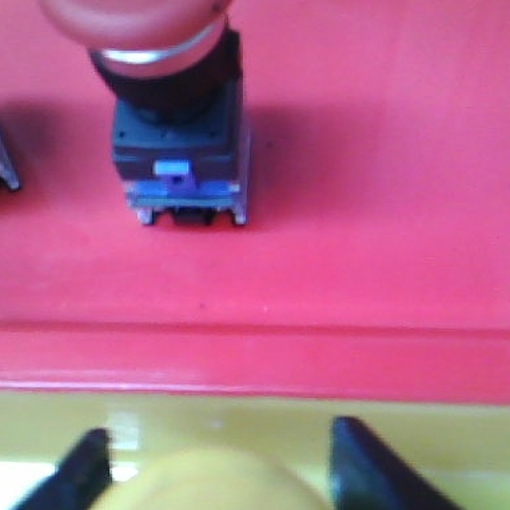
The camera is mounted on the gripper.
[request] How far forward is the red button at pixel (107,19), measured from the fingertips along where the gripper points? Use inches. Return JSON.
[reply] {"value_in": 1.0}
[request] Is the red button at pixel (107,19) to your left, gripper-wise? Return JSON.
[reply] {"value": true}
